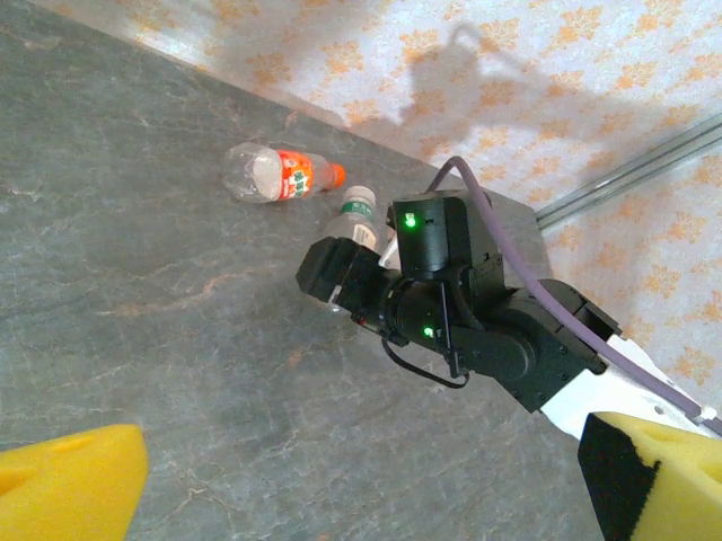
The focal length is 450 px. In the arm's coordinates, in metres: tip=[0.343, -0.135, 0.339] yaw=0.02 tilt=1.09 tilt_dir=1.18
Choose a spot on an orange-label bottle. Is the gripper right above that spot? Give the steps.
Orange-label bottle: at (280, 176)
Spot straight below the gripper: (96, 487)
Offset right in the image ≈ 0.093 m
Offset up in the image ≈ 0.299 m
Image right, in the arm's axes = (cos(yaw), sin(yaw)) = (cos(0.02), sin(0.02)) = (1.000, 0.020)
Image up, in the arm's axes = (-sin(yaw), cos(yaw)) = (-0.020, 1.000)
Move = offset right × image right + offset up × image up = 0.093 × (1.000, 0.020) + 0.299 × (-0.020, 1.000) = (0.087, 0.301) m
Target = tip + move = (0.343, -0.135) + (0.087, 0.301) = (0.430, 0.166) m
Distance to move = √(0.087² + 0.301²) = 0.313 m
Lined up (within 0.02 m)? 0.313 ≥ 0.02, so no
